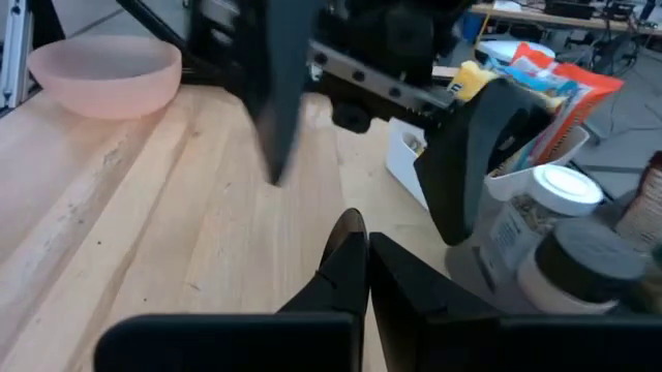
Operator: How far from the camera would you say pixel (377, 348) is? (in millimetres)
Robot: 241 millimetres.
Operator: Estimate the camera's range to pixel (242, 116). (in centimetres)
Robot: 48.7 centimetres.
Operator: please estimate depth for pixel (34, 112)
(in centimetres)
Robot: 43.2 centimetres.
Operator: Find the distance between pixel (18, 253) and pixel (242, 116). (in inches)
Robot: 11.7 inches.
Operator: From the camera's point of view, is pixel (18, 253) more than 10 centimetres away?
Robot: Yes.
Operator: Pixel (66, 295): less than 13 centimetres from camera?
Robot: No.
